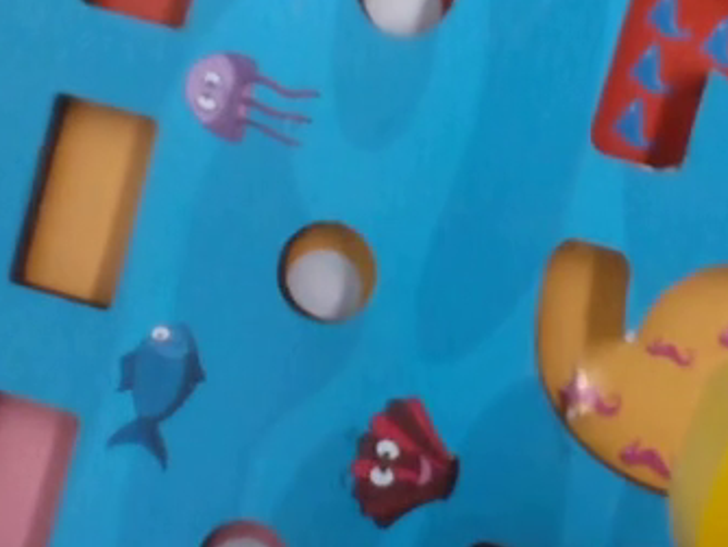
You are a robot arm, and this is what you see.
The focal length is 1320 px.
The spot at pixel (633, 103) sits 6.1 in from the camera.
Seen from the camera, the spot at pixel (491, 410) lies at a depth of 6.1 in.
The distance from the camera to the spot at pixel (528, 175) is 6.1 in.
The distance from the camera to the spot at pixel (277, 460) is 6.3 in.
